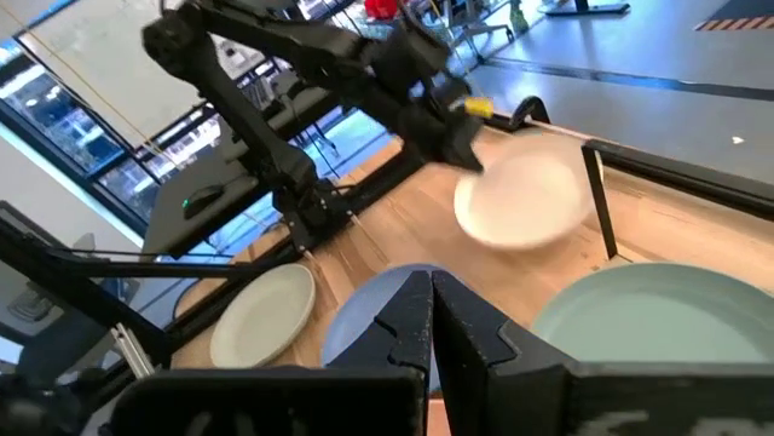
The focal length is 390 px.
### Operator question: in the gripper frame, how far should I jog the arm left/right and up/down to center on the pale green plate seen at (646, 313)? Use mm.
right 197, down 131

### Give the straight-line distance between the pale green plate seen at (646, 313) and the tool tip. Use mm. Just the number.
296

